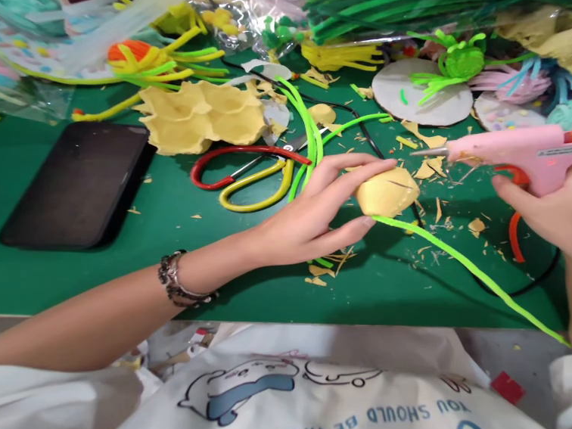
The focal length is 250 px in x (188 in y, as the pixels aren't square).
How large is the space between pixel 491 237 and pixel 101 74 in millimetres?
510

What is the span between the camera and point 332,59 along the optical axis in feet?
0.926

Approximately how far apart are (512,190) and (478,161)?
0.058 m

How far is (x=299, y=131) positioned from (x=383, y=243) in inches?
7.65

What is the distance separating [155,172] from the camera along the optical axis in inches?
11.82

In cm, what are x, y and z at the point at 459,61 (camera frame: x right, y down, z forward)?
(21.1, -25.4, 24.1)

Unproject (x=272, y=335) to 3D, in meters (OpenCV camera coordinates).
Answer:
(-0.009, 0.162, 0.281)

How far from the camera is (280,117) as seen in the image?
0.958ft

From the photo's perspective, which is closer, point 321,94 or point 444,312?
point 444,312

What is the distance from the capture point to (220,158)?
29.1 cm

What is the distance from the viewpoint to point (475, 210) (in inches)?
9.35

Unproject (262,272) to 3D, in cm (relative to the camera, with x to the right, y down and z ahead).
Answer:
(-1.9, 7.0, 25.2)

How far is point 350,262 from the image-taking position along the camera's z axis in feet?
0.792

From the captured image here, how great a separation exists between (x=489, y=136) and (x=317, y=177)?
0.123 m

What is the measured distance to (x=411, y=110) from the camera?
27.4 cm

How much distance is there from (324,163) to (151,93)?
23.5cm

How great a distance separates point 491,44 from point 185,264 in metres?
0.487

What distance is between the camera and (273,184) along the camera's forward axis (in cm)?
27.9

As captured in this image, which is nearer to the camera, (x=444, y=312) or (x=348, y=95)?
(x=444, y=312)

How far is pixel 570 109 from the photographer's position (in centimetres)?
20.7
